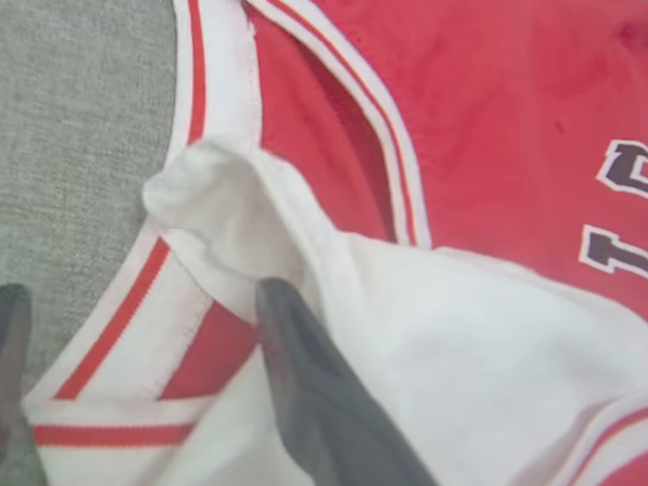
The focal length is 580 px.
> Is point column 166, row 282 set back farther from the camera than point column 508, row 35? Reply YES or NO.
NO
> Depth reading at point column 195, row 11? (in inches) Number only.
7
> From this vantage point, how far off is point column 65, row 335? (in inches) Number only.
4
> Seen from the camera, which is farther off, point column 6, row 288 or point column 514, row 135?
point column 514, row 135
